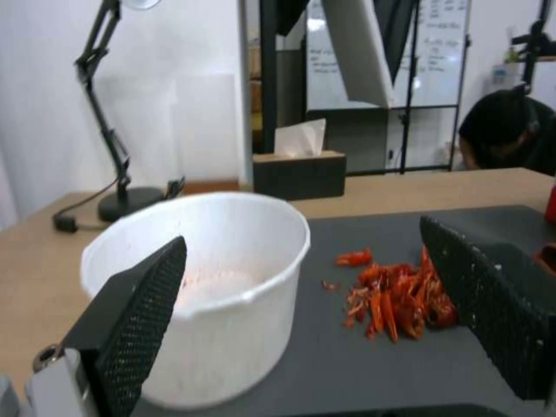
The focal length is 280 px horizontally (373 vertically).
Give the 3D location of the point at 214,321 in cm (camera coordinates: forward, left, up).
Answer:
(21.4, 4.8, -6.4)

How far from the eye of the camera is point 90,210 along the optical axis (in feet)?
2.280

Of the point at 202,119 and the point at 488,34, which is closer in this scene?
the point at 202,119

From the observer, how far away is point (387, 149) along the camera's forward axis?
2.960 metres

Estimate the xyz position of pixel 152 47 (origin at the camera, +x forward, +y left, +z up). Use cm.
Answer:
(76.3, 34.1, 32.6)

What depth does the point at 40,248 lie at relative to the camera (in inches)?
21.30

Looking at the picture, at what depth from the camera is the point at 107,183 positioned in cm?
86.2

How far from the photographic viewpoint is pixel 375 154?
9.777 ft

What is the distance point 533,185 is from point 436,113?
2.475m

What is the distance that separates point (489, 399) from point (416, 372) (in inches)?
2.42

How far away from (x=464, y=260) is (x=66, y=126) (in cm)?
99.0

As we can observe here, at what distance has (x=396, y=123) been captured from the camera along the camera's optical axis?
289.4 centimetres

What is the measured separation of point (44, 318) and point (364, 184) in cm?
69.8

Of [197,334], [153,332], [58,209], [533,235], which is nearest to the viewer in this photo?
[153,332]

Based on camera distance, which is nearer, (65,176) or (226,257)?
(226,257)

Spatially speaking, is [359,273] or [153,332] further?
[359,273]

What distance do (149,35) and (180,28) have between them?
0.278ft

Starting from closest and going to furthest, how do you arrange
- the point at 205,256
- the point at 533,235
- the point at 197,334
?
the point at 197,334 < the point at 205,256 < the point at 533,235

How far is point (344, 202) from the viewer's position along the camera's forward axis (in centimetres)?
65.9

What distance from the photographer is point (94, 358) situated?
0.215 feet

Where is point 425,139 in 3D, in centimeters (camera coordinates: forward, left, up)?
(303.8, -158.4, 55.9)

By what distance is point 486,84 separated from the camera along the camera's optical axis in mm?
2957

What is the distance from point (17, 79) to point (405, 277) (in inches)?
39.34
